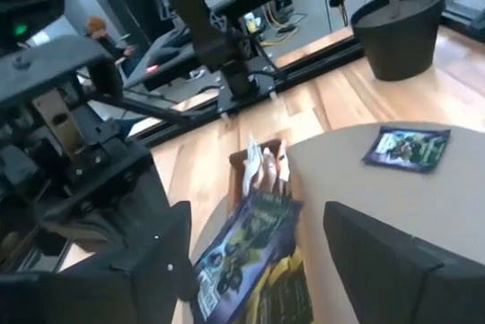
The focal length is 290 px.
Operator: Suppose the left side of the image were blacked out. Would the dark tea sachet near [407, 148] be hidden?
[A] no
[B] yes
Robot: A
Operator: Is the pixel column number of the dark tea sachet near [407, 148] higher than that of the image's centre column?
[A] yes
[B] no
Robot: A
